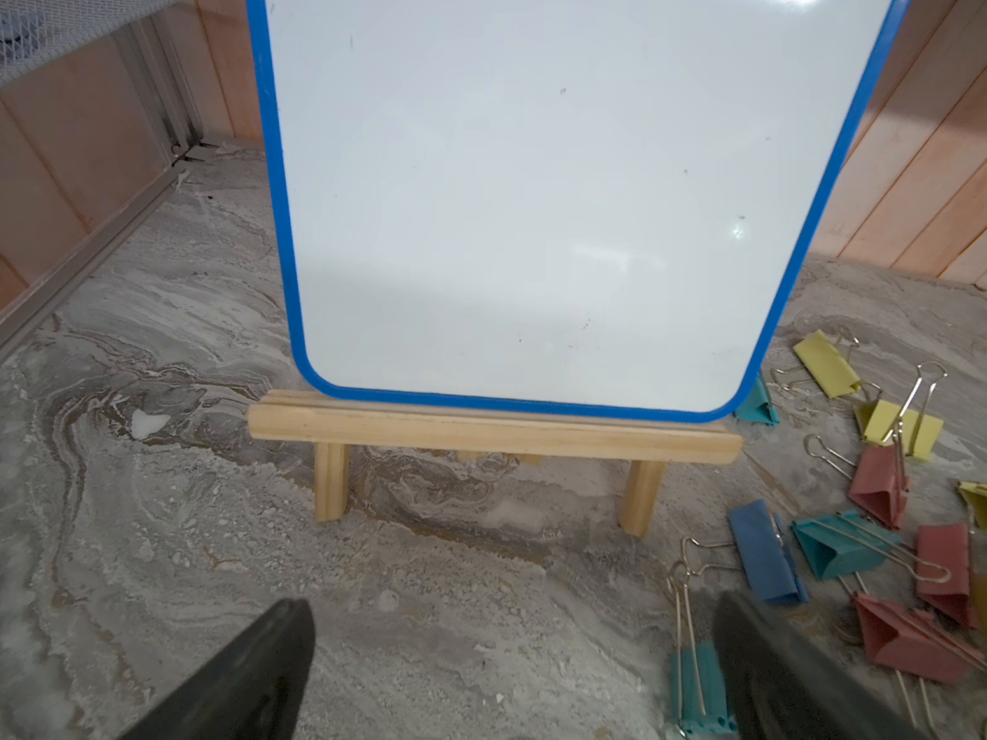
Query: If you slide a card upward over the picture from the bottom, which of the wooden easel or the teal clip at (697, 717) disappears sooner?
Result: the teal clip
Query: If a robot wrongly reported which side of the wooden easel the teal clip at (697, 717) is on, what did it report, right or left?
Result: left
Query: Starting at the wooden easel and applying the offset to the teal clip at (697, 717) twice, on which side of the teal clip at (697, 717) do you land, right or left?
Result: right
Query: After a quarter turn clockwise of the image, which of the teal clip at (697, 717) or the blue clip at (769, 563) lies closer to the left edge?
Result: the teal clip
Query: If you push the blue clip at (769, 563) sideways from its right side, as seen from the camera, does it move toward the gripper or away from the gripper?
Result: toward the gripper
